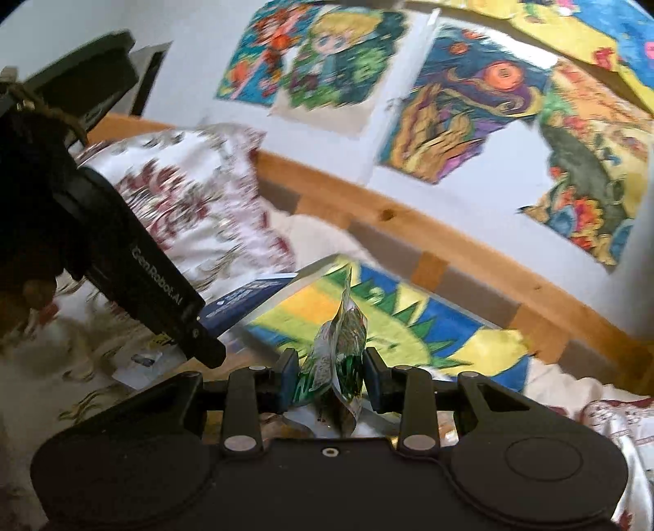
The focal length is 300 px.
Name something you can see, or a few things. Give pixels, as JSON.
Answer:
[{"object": "blue sachet", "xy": [245, 304]}]

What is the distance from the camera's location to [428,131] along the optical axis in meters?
0.519

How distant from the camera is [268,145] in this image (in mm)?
681

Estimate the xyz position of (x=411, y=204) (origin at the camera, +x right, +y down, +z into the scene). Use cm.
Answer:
(15.5, -14.8, 55.9)

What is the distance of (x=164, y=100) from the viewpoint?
86.6 centimetres

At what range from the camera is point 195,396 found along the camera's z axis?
76mm

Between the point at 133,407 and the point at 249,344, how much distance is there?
263mm

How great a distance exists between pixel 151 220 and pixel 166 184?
0.069m

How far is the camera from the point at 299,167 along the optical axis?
0.582m

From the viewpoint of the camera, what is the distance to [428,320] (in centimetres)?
45.3

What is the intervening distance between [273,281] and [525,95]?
1.904 ft

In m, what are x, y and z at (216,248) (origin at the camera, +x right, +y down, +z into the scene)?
(-0.167, -0.049, 0.421)

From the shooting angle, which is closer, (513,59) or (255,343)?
(255,343)

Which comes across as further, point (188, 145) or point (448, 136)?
point (448, 136)

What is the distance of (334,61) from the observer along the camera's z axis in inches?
22.58

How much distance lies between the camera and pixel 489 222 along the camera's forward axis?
499 mm

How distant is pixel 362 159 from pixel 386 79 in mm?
190

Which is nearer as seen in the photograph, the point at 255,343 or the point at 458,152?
the point at 255,343
